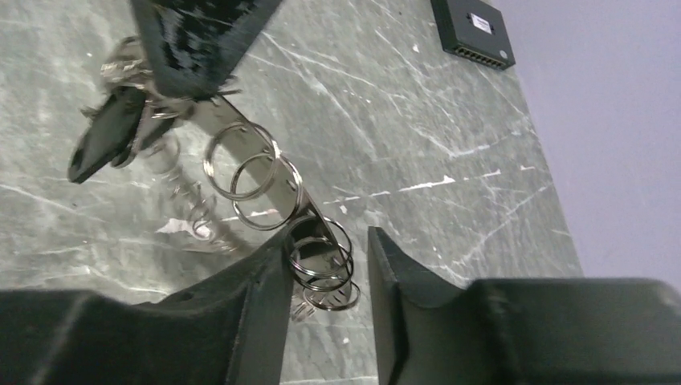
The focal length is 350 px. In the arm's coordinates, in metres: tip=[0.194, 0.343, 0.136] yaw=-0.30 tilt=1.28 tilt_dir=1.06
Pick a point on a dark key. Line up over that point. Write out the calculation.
Dark key: at (105, 142)
Going straight down, the gripper lands at: (330, 235)
Error right in the image ≈ -0.086 m
Error up in the image ≈ 0.021 m
Image right, in the arm's axes = (cos(yaw), sin(yaw)) = (cos(-0.30), sin(-0.30)) = (0.955, -0.296)
Image up, in the arm's axes = (-sin(yaw), cos(yaw)) = (0.296, 0.955)
Move = error right × image right + error up × image up = -0.086 × (0.955, -0.296) + 0.021 × (0.296, 0.955) = (-0.076, 0.046) m
Goal = tip + move = (0.194, 0.343) + (-0.076, 0.046) = (0.118, 0.389) m
Distance to move = √((-0.076)² + 0.046²) = 0.089 m
Lined up already (within 0.02 m)? 0.089 ≥ 0.02, so no
